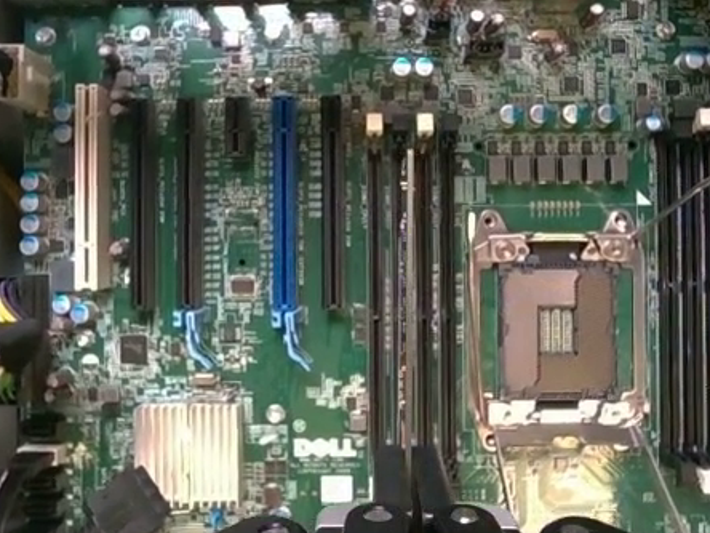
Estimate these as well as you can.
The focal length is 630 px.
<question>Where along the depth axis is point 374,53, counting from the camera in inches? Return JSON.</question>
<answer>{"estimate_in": 10.7}</answer>
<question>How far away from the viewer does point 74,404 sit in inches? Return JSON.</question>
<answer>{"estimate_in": 11.0}</answer>
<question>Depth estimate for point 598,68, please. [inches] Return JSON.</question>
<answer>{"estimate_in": 10.7}</answer>
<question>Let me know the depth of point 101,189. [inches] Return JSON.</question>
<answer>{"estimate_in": 10.5}</answer>
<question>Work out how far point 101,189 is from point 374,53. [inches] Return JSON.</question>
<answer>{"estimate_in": 5.2}</answer>
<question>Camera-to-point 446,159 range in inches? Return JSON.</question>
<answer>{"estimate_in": 10.6}</answer>
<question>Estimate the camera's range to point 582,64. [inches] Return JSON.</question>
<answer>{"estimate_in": 10.7}</answer>
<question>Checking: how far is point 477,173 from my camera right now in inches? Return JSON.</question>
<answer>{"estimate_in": 10.8}</answer>
